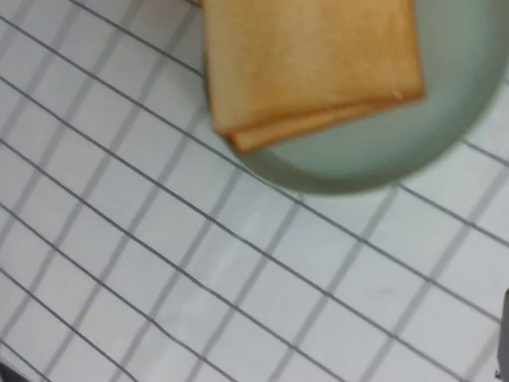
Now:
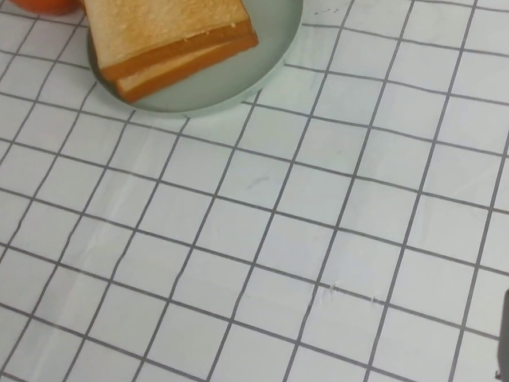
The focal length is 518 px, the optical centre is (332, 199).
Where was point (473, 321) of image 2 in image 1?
out of view
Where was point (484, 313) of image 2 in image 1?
out of view
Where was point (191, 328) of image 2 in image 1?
out of view
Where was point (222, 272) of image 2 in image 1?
out of view
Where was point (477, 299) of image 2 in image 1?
out of view
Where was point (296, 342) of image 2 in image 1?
out of view
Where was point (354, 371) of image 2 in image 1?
out of view
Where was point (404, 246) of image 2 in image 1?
out of view
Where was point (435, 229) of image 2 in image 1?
out of view
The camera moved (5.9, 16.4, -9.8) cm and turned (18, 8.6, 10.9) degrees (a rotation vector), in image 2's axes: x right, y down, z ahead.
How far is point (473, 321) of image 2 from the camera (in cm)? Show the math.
Same point in image 1: out of view, so can't triangulate
Estimated depth ~ 32.3 cm
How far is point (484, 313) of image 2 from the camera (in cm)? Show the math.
Same point in image 1: out of view, so can't triangulate
Estimated depth ~ 32.4 cm
